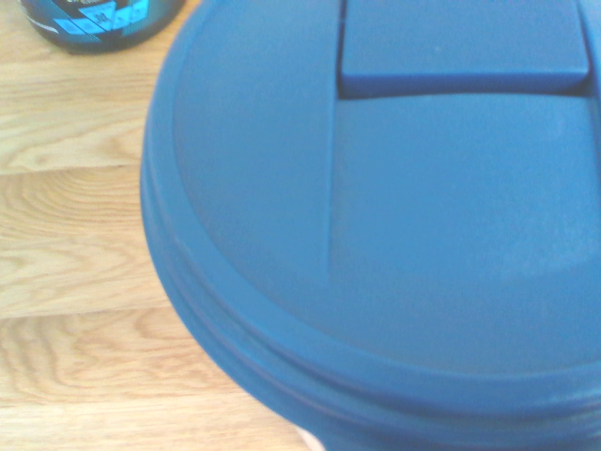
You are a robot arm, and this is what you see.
Camera distance of point (45, 240)? No need to be exact. Don't use digits. Answer: fourteen inches
Straight-line distance, point (88, 416) to point (79, 219)? No need to be exact. Don't use digits. Answer: five inches
Between point (141, 22) and point (34, 341), which is at greater depth? Answer: point (141, 22)
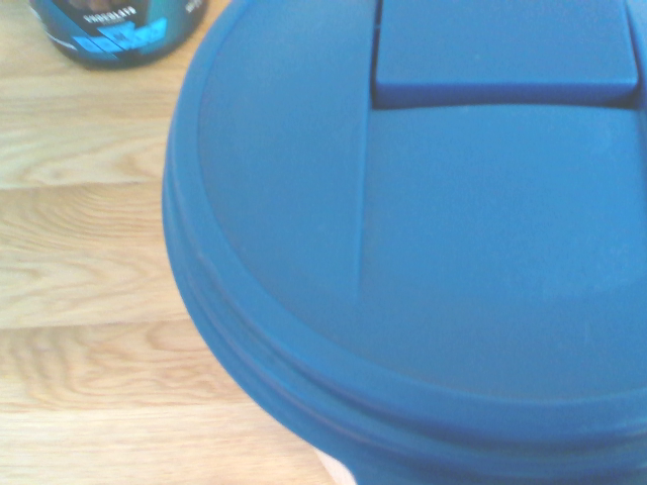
Camera distance of point (60, 38)? No need to be exact. Don't use digits. Answer: seventeen inches
Straight-line distance, point (254, 408) to point (60, 38)? No need to be exact. Don't use digits. Answer: eleven inches
Between point (123, 92) and point (254, 408), which is at greater depth? Answer: point (123, 92)
